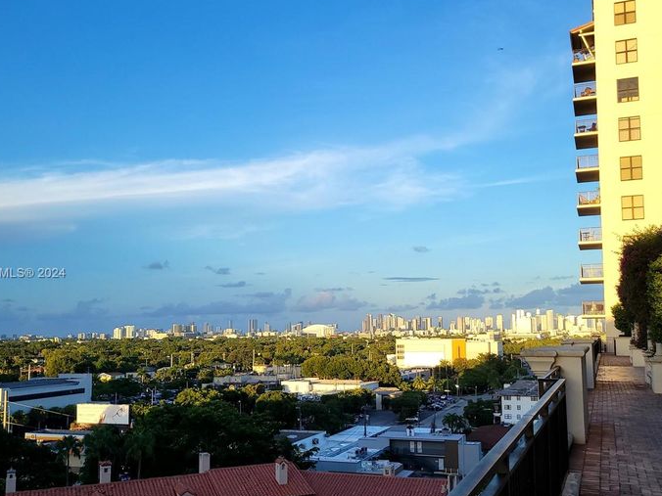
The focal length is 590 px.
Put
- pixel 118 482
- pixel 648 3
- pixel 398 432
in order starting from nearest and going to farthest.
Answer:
pixel 118 482 → pixel 648 3 → pixel 398 432

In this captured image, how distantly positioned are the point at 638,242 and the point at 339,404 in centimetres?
5377

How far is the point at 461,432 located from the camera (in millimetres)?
55435

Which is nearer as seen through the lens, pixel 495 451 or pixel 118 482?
pixel 495 451

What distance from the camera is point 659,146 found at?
28.6 m

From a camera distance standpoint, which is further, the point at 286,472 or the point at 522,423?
the point at 286,472

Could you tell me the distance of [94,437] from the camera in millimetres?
34573

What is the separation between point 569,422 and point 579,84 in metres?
29.2

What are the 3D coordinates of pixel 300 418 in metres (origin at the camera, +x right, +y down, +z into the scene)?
(-3.46, 19.34, 66.52)

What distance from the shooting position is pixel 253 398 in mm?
67701

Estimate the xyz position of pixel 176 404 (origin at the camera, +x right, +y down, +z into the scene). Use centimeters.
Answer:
(-1387, 1416, 5331)

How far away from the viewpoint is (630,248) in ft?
65.1

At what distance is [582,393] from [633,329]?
22.4 meters

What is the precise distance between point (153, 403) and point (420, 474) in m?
40.7

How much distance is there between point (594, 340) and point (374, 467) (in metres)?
19.2

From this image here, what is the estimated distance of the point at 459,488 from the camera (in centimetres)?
211

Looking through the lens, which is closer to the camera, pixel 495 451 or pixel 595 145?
pixel 495 451

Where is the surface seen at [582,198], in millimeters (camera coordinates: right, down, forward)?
(13668, -2692, 32024)

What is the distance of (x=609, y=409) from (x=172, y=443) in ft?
95.0

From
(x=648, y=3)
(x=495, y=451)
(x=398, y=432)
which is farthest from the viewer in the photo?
(x=398, y=432)

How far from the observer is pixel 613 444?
848 centimetres

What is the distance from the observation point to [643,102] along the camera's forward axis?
2900 cm

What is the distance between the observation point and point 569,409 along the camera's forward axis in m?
8.48
